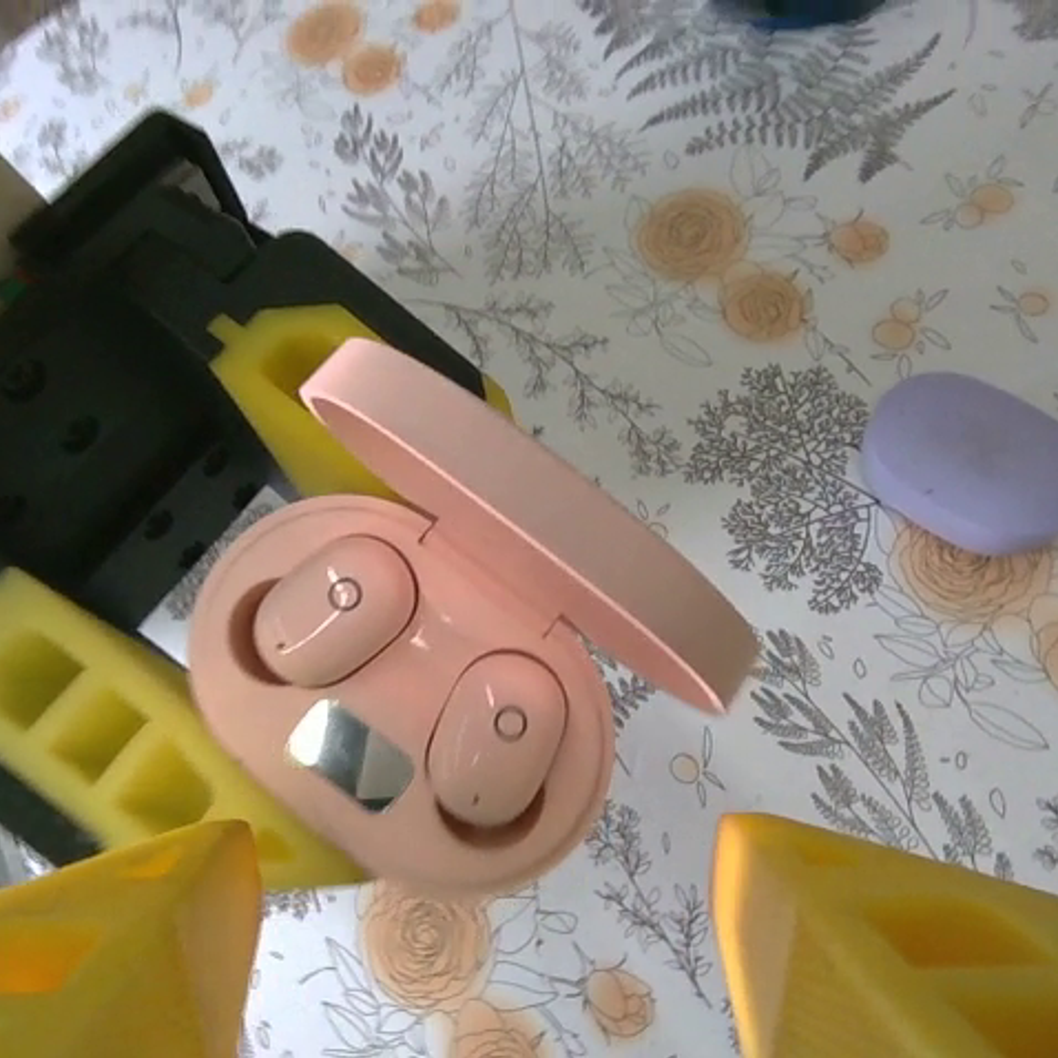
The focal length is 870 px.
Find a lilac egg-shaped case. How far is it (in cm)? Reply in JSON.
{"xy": [974, 461], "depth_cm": 23.4}
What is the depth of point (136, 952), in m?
0.065
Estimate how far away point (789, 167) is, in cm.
31.4
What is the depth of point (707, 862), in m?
0.241
